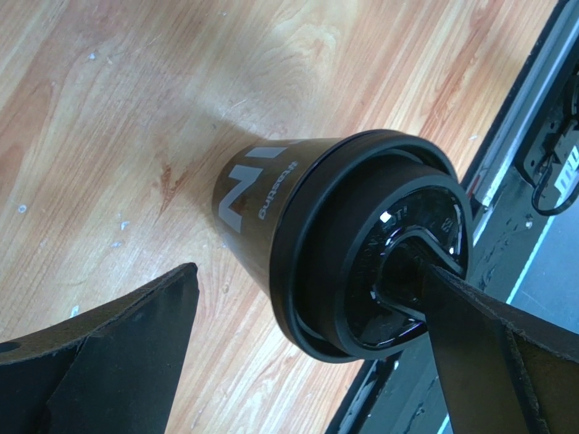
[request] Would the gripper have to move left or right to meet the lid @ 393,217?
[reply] right
